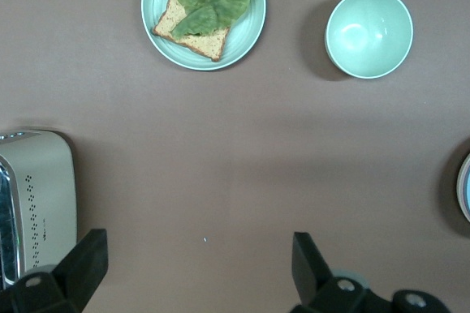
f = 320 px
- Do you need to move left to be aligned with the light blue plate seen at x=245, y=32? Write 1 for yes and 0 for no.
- 0
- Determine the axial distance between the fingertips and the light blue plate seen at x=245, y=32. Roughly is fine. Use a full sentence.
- Measured along the approach axis, the fingertips are short of the light blue plate seen at x=245, y=32 by 37 centimeters.
